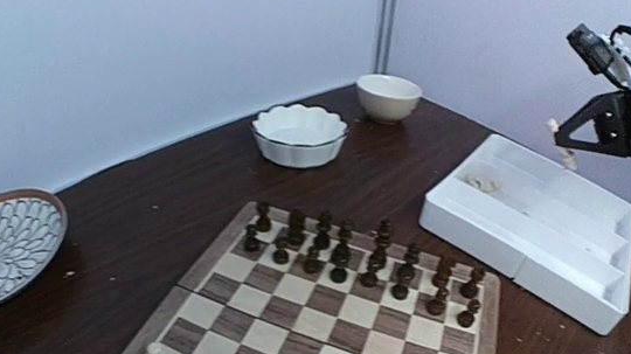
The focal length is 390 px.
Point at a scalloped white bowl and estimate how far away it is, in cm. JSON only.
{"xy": [309, 127], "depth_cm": 61.7}
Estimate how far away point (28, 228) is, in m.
0.417
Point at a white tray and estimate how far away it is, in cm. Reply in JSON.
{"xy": [569, 252], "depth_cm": 40.9}
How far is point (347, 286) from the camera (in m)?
0.357
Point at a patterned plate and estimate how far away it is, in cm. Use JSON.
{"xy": [26, 217], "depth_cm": 42.6}
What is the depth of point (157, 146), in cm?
61.7
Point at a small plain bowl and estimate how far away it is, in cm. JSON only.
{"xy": [389, 98], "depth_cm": 61.5}
